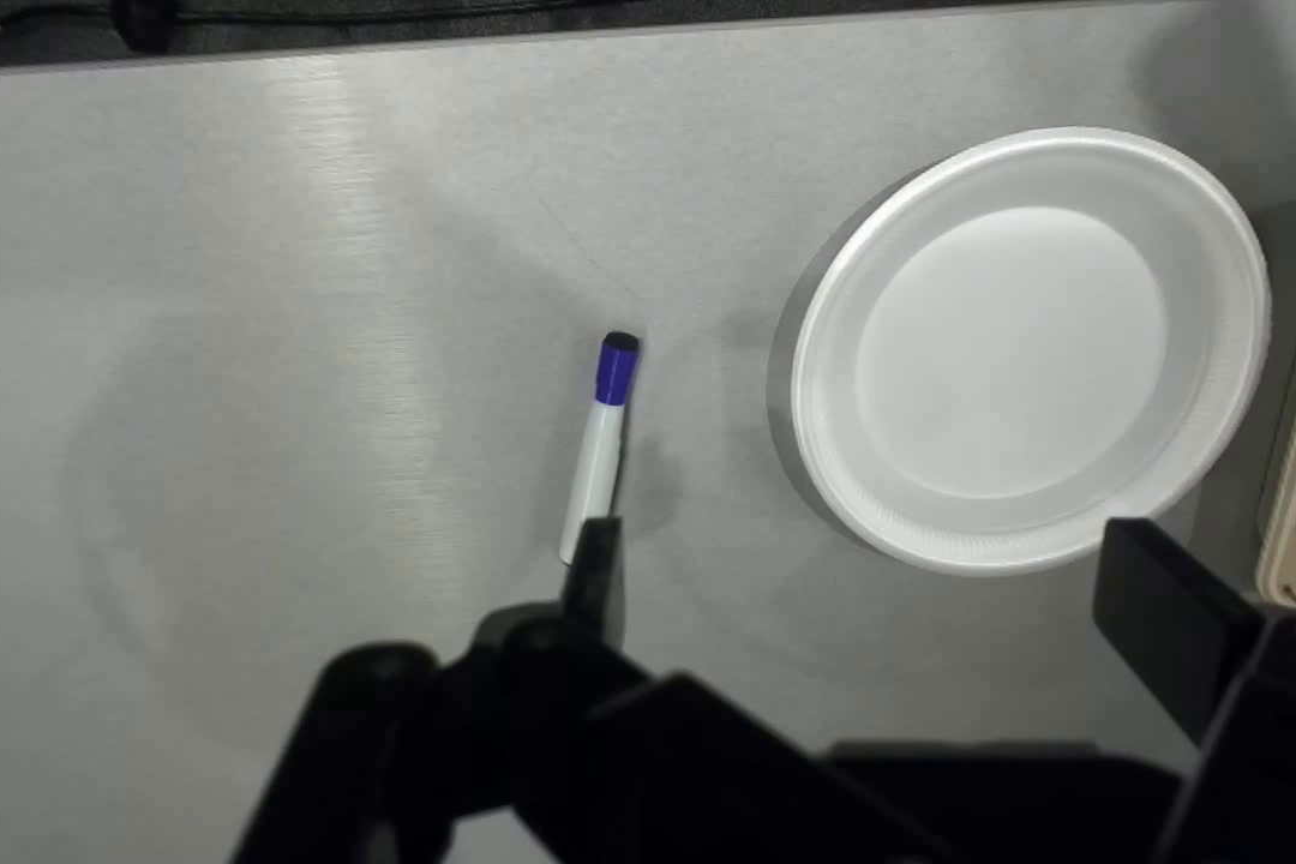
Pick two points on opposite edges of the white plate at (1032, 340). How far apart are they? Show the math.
Real span ~ 22.8 cm
Opposite edges: (809, 472), (1250, 226)
Apparent span = sqrt((1250 - 809)**2 + (472 - 226)**2) = 505 px
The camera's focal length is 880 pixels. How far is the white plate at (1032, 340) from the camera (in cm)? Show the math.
Depth = focal length * real span / apparent span = 880 * 22.8 / 505 = 39.7 cm
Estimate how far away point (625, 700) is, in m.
0.096
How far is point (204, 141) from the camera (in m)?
0.377
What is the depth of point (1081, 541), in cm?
46.4
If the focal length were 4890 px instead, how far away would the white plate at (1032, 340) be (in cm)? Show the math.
Depth = focal length * real span / apparent span = 4890 * 22.8 / 505 = 220.8 cm
